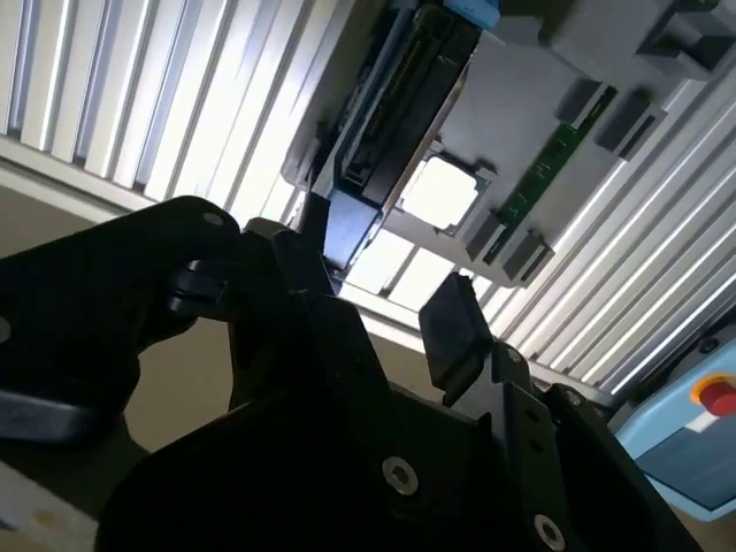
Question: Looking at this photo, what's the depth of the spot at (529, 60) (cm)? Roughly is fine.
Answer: 28

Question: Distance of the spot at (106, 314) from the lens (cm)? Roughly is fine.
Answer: 7

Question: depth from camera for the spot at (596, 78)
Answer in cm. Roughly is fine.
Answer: 16

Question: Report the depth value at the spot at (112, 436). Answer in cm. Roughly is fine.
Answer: 6

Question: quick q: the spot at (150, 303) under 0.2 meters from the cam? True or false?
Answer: true

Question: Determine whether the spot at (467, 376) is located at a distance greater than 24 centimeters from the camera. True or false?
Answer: false

